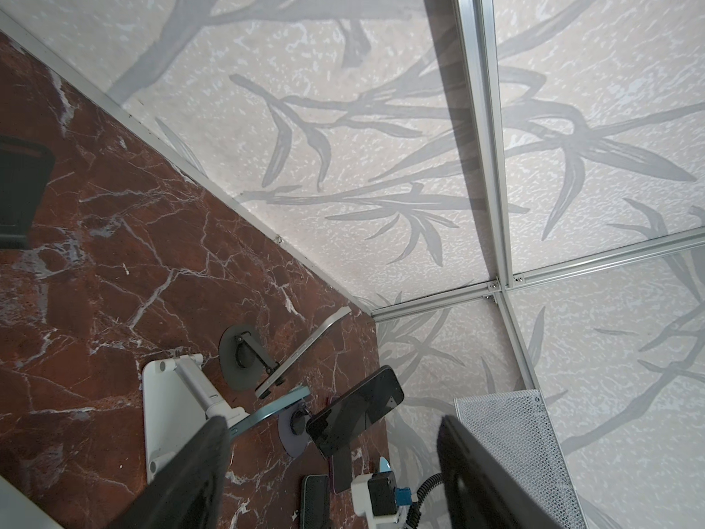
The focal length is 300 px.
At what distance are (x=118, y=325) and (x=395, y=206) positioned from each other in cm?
45.7

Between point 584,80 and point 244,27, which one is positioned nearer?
point 244,27

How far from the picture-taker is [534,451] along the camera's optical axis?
2.210 feet

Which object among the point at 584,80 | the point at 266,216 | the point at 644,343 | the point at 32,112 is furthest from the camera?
the point at 644,343

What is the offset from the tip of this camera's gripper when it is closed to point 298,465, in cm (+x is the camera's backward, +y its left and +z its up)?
(-35.6, 7.9, -23.9)

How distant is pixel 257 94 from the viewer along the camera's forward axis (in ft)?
1.20

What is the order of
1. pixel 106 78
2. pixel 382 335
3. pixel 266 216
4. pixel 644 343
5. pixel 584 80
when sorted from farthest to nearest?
pixel 382 335 > pixel 644 343 > pixel 266 216 > pixel 584 80 > pixel 106 78

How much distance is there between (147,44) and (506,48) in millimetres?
405

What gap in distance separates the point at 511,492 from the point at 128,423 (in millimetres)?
323

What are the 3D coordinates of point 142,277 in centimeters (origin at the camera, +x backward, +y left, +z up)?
(-30.6, 22.8, -1.4)

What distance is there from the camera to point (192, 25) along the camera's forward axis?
0.979 ft

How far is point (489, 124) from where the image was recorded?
396mm

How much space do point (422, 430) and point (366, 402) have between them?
469 millimetres

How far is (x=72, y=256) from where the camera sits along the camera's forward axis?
0.25 meters

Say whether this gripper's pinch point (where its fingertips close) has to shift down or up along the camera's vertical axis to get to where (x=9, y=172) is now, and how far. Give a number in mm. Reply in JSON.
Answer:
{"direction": "up", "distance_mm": 107}

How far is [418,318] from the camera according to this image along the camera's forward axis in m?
0.93

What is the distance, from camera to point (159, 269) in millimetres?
326

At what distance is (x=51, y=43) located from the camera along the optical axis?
0.29 m

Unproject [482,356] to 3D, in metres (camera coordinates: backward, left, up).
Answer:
(-0.818, -0.344, -0.231)

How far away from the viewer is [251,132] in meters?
0.41

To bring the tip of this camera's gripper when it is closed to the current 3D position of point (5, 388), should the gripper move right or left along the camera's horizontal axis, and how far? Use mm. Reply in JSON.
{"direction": "left", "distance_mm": 243}

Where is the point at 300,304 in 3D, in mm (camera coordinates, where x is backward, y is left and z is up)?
(-574, 104, -73)

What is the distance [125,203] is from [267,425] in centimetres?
32.3

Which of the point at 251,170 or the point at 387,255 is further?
the point at 387,255

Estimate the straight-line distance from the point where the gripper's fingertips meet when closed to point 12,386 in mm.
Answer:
266

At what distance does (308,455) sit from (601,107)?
652mm

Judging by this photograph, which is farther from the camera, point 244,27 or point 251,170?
point 251,170
